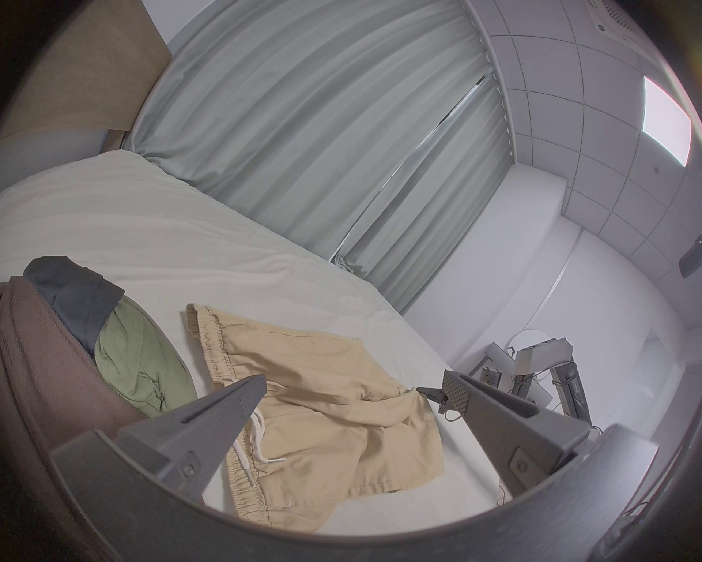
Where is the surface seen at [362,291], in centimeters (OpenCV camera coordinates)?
(8.2, 6.9, 127.2)

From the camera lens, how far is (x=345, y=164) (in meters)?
1.034

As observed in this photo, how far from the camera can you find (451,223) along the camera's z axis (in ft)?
5.889

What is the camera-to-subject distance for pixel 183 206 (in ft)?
1.609

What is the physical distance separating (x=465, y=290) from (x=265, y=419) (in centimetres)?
231.8

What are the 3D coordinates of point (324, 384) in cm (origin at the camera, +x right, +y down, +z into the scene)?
(-3.5, 14.1, 23.8)

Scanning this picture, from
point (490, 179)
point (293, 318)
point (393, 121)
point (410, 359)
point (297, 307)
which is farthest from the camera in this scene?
point (490, 179)

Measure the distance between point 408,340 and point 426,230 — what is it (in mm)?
1196

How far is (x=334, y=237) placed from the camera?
51.80 inches

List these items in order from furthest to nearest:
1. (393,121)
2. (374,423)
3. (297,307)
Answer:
(393,121), (297,307), (374,423)

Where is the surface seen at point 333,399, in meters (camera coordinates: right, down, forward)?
(-0.024, 0.167, 0.241)

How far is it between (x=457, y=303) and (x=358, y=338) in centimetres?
187.9

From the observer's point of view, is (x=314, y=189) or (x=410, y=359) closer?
(x=410, y=359)

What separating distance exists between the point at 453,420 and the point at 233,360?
656 millimetres

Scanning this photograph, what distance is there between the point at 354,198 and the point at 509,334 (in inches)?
91.65

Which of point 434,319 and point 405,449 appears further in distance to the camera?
point 434,319

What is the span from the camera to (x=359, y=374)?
0.427m

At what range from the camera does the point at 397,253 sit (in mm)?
1712

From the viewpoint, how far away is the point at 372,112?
89.4cm

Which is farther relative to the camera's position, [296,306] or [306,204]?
[306,204]

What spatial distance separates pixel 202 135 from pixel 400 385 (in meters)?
1.281

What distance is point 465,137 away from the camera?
1.245 metres

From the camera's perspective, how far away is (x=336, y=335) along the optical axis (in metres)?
0.526
